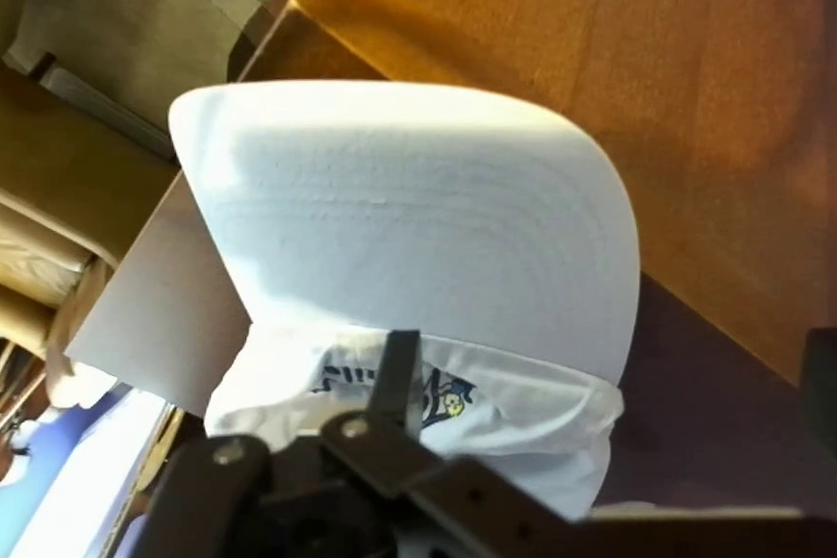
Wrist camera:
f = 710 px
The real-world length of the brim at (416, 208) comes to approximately 13.5 centimetres.
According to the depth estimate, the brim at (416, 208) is 18.5 centimetres from the camera.
